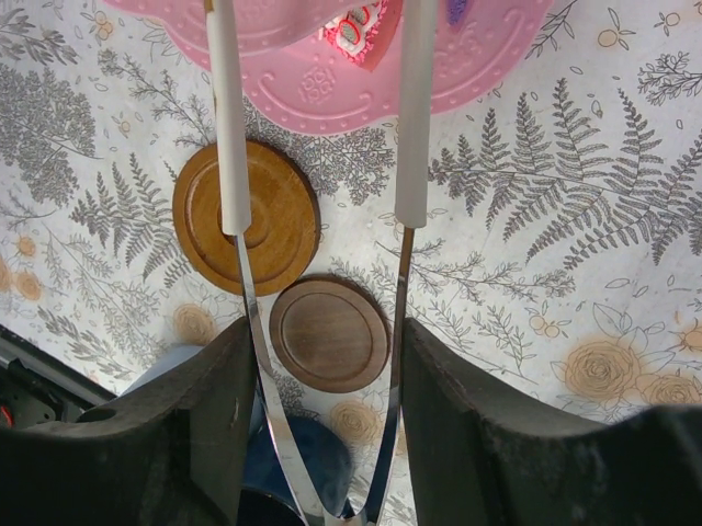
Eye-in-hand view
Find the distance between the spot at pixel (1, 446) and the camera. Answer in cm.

~3.7 centimeters

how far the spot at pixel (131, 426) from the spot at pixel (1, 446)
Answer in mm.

~27 millimeters

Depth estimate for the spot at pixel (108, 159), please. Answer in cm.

~35.0 centimeters

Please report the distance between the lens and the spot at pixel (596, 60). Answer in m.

~0.248 meters

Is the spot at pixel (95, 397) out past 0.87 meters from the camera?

no

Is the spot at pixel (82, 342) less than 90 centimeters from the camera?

yes

